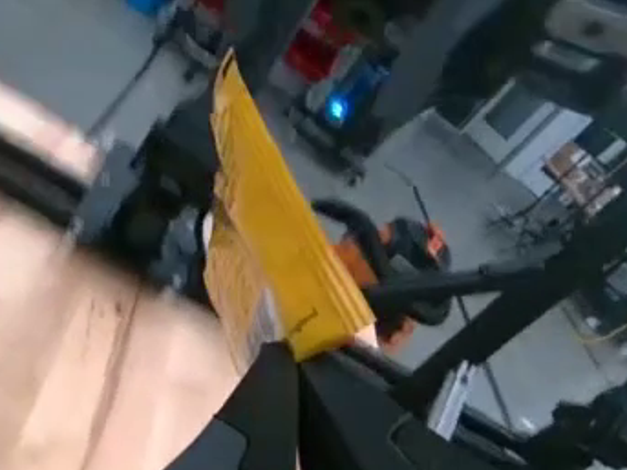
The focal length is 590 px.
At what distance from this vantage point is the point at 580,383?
13.519 feet

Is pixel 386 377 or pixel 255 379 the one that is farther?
pixel 386 377

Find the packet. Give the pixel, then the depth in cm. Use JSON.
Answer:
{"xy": [265, 249], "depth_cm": 11.2}

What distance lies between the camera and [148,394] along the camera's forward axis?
0.468 m

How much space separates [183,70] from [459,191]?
8.323ft

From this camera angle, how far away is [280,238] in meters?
0.111

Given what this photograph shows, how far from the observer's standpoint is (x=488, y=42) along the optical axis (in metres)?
0.187

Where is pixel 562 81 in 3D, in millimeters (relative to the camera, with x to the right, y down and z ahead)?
(81, -51, 211)

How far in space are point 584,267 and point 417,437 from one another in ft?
1.897

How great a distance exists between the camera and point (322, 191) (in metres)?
3.573

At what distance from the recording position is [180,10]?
386.9 centimetres

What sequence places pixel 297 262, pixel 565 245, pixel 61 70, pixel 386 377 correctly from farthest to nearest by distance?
1. pixel 61 70
2. pixel 386 377
3. pixel 565 245
4. pixel 297 262

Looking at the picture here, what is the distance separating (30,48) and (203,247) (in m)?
2.451

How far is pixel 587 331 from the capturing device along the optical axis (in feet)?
16.244

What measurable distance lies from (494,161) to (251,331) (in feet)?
17.956

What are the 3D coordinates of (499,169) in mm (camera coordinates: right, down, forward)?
(1568, -553, 5325)

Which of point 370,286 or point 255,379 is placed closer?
point 255,379

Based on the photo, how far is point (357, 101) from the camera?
13.318 ft
